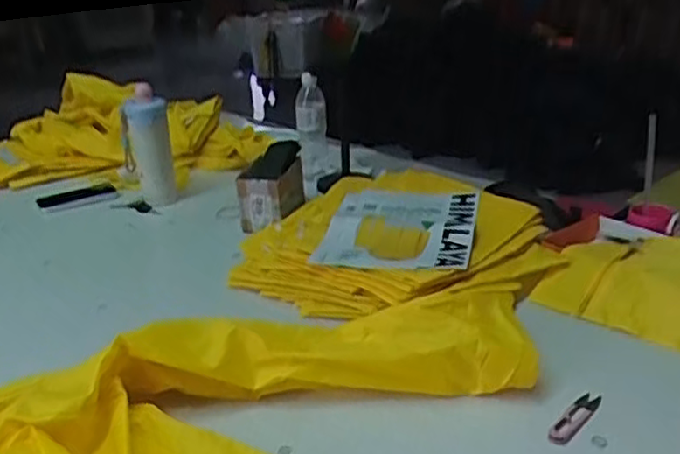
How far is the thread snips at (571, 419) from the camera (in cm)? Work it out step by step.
Opposite edges: (598, 395), (554, 444)
Actual size ≈ 7.2 cm
Size in pixels = √((598 - 554)² + (444 - 395)²) = 66 px
Focal length ≈ 660 px
Depth = focal length · actual size / size in pixels = 660 · 7.2 / 66 = 72.0 cm
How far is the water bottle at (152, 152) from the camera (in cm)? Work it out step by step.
Opposite edges: (141, 98), (155, 207)
Actual size ≈ 21.9 cm
Size in pixels = √((155 - 141)² + (207 - 98)²) = 110 px
Depth = focal length · actual size / size in pixels = 660 · 21.9 / 110 = 131.4 cm
